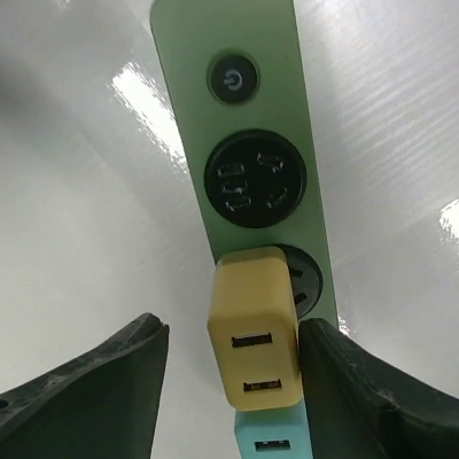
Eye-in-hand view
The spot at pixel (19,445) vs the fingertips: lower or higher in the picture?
lower
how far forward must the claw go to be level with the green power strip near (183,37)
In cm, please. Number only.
6.3
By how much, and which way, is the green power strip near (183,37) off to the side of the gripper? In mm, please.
left: 15
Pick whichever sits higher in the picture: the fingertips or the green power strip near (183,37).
the green power strip near (183,37)
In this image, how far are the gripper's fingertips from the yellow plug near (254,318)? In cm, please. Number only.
1.6
